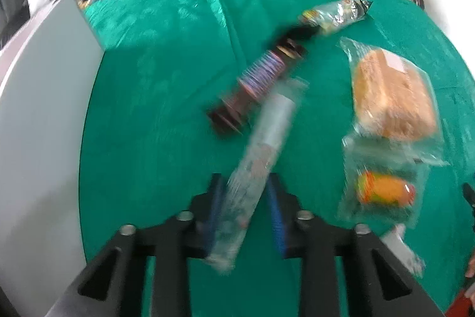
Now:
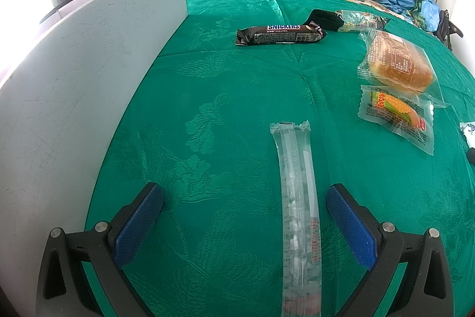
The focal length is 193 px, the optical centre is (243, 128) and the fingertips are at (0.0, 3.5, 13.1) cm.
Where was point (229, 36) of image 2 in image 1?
[154, 98]
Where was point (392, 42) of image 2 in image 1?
[393, 83]
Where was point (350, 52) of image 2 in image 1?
[328, 76]
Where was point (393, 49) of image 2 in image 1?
[396, 102]
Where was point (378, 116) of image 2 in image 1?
[361, 211]
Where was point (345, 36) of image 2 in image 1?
[320, 43]
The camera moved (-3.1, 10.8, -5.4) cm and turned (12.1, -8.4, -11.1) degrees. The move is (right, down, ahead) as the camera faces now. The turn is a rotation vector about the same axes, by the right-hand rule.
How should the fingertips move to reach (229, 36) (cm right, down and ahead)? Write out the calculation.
Same point in image 1: (154, 98)
Lens distortion: small
With the camera's turn undone = (154, 98) rotated by (-12.1, 8.4, 11.1) degrees = (191, 127)
Disparity in y = 127 - 36 = 91 px
Pixels from centre = 127 - 128 = -1 px
Depth = (focal length * move down - pixels from centre * move ahead) / disparity = (193 * 10.8 - (-1) * (-5.4)) / 91 = (2084.4 - 5.4) / 91 = 2079 / 91 = 22.8 cm
Right of the camera ≈ -1.9 cm
Down from the camera ≈ -11.9 cm
From the fingertips = (right, down, depth) - fingertips = (-1.9, -11.9, 22.8) - (0.0, 3.5, 13.1) = (-1.9, -15.4, 9.7) cm
Between the fingers? no
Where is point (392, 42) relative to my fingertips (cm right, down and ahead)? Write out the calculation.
Same point in image 1: (393, 83)
Lens distortion: too large to triangulate
Depth ≈ 14.9 cm
Right of the camera ≈ 16.4 cm
Down from the camera ≈ -9.5 cm
From the fingertips = (right, down, depth) - fingertips = (16.4, -9.5, 14.9) - (0.0, 3.5, 13.1) = (16.4, -13.0, 1.8) cm
Between the fingers? no
